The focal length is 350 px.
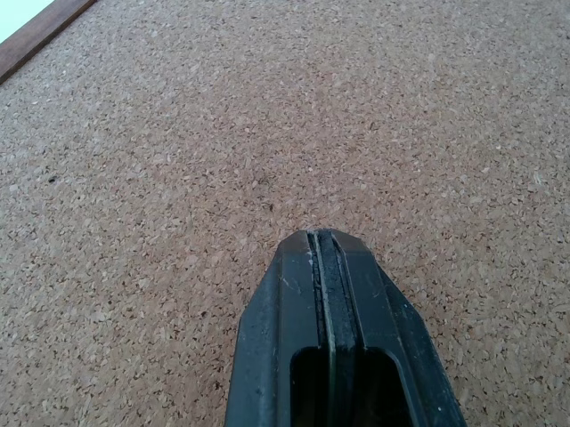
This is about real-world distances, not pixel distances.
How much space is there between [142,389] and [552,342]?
10.9 centimetres

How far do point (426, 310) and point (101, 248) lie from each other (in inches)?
3.92

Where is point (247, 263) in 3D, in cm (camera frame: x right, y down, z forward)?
(-1.1, 1.5, 10.7)

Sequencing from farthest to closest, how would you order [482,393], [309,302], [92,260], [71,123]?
[71,123], [92,260], [482,393], [309,302]

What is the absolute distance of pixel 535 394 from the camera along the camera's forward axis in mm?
87

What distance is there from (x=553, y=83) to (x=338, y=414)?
0.154 meters

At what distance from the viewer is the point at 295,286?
70mm

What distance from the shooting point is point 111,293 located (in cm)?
10.4

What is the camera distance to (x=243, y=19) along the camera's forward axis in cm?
16.9

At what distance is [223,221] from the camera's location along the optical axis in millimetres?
115

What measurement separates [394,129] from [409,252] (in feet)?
0.163

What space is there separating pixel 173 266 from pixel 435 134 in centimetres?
10.3

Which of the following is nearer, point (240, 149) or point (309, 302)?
point (309, 302)

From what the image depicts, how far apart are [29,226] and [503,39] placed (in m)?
0.203

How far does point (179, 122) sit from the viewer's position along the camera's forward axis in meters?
0.137

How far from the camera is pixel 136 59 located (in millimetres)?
158

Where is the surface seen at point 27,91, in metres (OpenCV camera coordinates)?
(-0.110, -0.053, 0.150)

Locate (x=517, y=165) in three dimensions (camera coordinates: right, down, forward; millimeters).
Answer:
(81, -17, 121)

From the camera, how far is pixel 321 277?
73 mm

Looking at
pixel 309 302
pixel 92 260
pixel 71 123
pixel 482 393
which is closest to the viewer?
pixel 309 302

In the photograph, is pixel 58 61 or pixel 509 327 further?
pixel 58 61

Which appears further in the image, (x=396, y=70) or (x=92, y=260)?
(x=396, y=70)

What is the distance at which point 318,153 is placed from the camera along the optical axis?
12.7 centimetres
